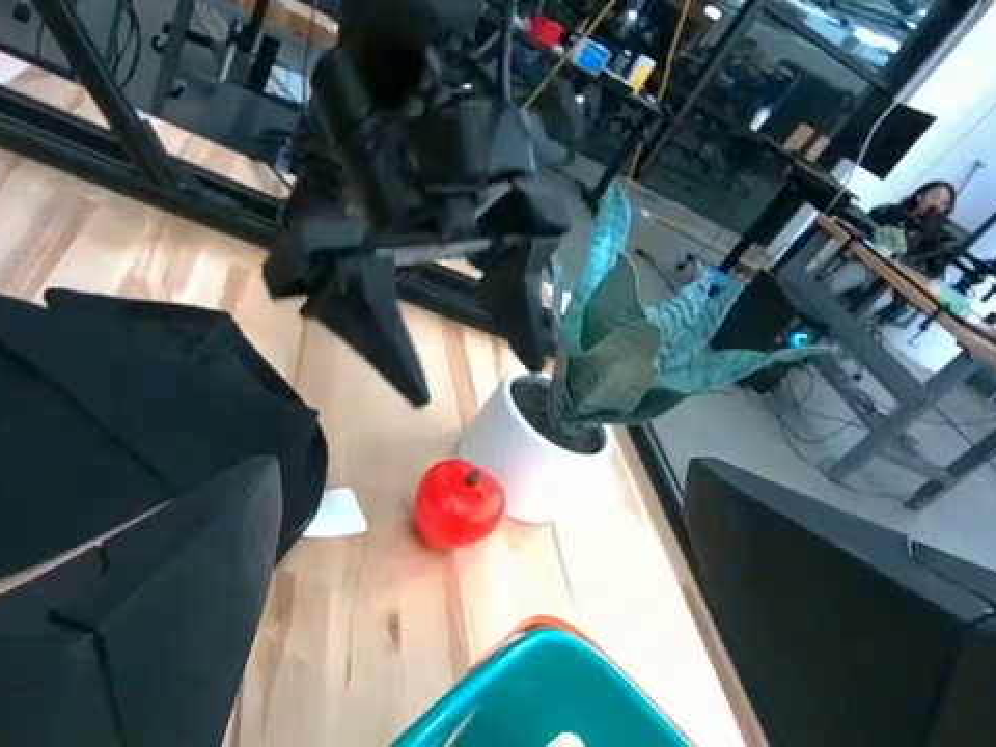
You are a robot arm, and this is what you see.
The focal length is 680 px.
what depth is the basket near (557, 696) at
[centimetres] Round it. 32 cm
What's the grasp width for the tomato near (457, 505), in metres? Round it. 0.06 m
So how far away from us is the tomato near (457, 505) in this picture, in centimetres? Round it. 42 cm
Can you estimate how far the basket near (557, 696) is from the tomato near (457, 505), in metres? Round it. 0.13 m
